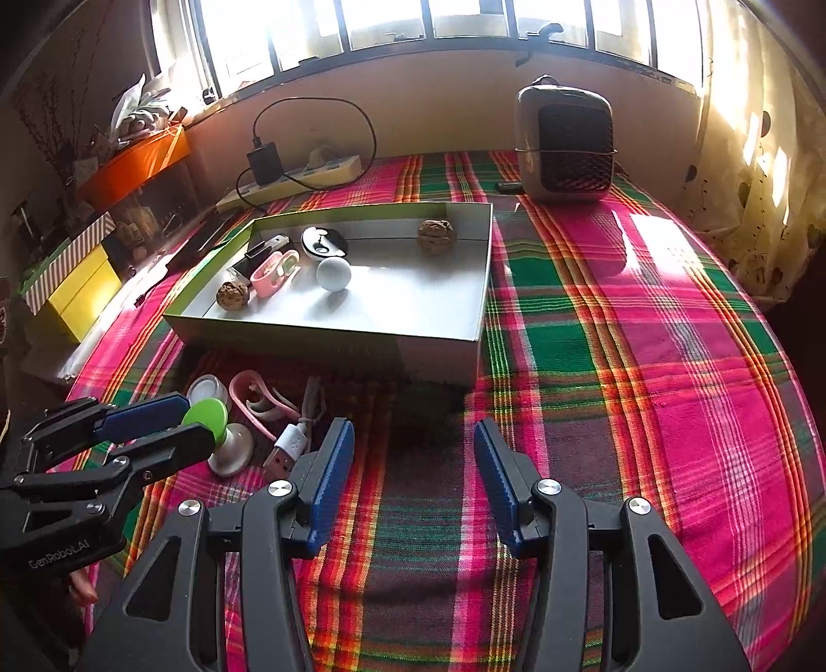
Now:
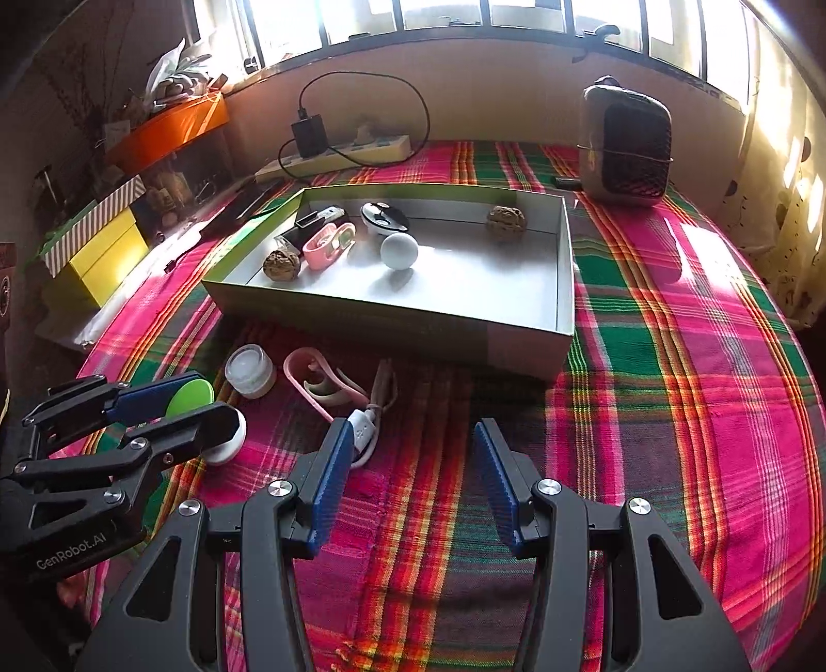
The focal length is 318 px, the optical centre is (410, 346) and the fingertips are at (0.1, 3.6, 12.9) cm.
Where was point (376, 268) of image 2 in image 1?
[315, 291]
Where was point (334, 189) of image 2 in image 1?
[281, 218]
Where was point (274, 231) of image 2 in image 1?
[227, 263]
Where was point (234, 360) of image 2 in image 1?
[195, 388]
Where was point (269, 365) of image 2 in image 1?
[224, 391]
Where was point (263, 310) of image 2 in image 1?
[218, 340]
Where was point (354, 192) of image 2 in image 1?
[299, 219]
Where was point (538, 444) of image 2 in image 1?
[458, 447]
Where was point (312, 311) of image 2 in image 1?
[258, 338]
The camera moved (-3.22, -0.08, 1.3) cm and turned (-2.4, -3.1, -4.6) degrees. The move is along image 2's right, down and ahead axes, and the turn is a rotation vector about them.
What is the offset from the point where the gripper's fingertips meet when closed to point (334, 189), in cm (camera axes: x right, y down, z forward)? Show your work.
Match in image 1: (281, 218)
Lens distortion: too large to triangulate
Estimated depth ~ 26.9 cm
Right of the camera ~ -7.2 cm
Down from the camera ~ -14.8 cm
From the fingertips = (right, down, depth) - fingertips = (-7.2, -14.8, 26.9) - (0.1, 3.6, 12.9) = (-7.3, -18.4, 14.0) cm
Between the fingers? no
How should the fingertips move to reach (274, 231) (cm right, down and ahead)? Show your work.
Match in image 1: (227, 263)
Lens distortion: too large to triangulate
Estimated depth ~ 25.7 cm
Right of the camera ~ -12.3 cm
Down from the camera ~ -10.4 cm
From the fingertips = (right, down, depth) - fingertips = (-12.3, -10.4, 25.7) - (0.1, 3.6, 12.9) = (-12.4, -14.0, 12.8) cm
Between the fingers? no
